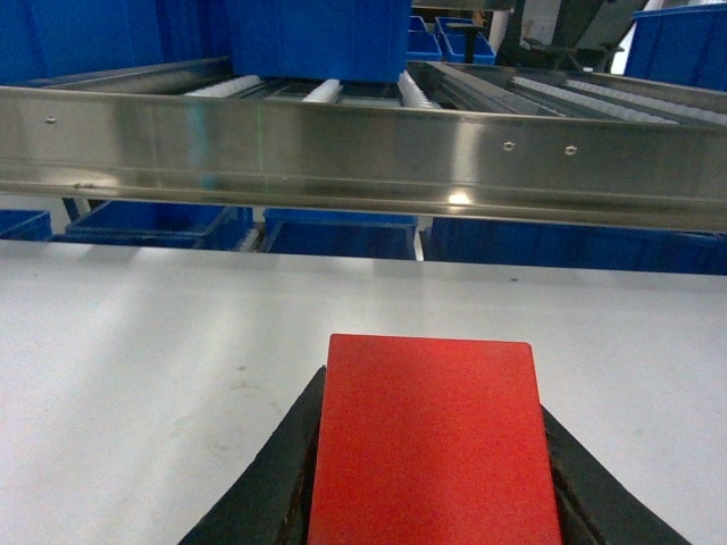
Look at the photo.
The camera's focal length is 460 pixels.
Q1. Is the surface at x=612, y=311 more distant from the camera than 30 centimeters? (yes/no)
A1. Yes.

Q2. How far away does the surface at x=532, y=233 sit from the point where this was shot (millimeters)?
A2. That's 780 millimeters.

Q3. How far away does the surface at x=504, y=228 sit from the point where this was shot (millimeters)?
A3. Looks like 796 millimeters.

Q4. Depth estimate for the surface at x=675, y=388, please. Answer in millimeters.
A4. Looks like 407 millimeters.

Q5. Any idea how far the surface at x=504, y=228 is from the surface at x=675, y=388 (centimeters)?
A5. Best guess: 43.4 centimeters.

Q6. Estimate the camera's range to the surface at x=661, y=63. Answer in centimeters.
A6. Approximately 108.9 centimeters.

